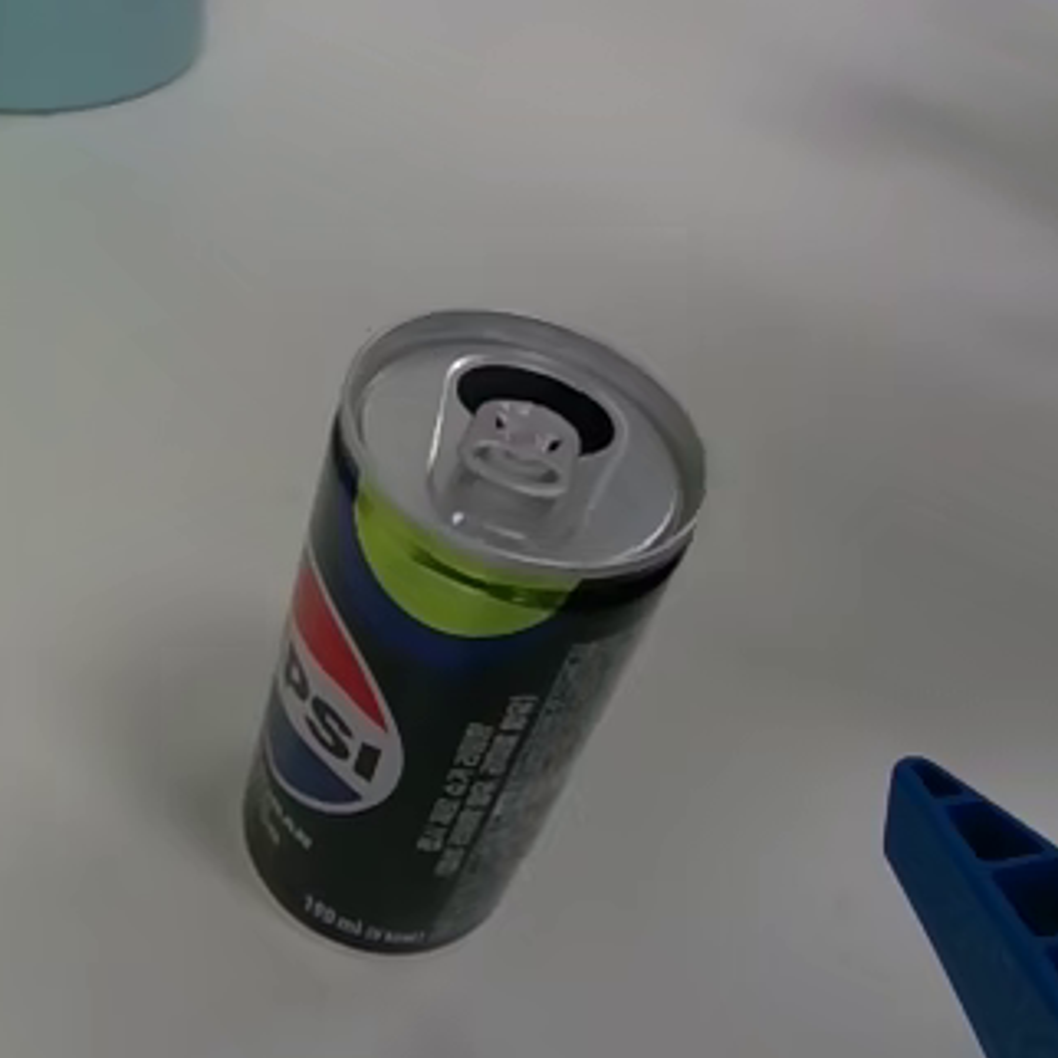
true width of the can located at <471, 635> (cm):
4.8
